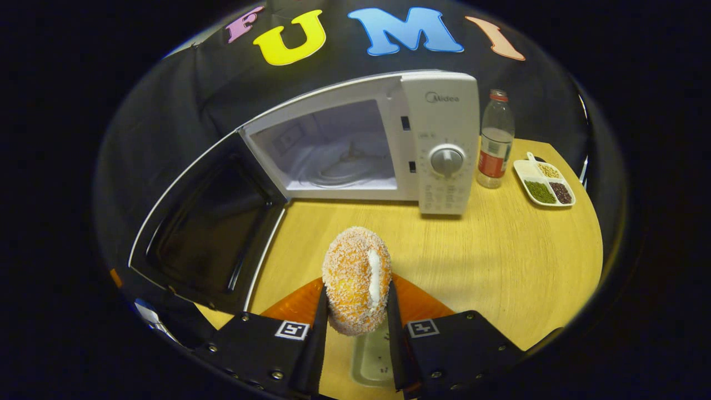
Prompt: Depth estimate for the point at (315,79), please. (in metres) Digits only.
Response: 0.483

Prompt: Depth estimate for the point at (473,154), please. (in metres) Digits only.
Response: 0.169

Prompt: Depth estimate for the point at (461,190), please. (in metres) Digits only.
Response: 0.215

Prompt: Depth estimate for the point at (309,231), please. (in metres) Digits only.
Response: 0.335

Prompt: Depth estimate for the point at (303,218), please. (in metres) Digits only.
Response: 0.368

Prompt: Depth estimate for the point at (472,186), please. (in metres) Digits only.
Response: 0.301

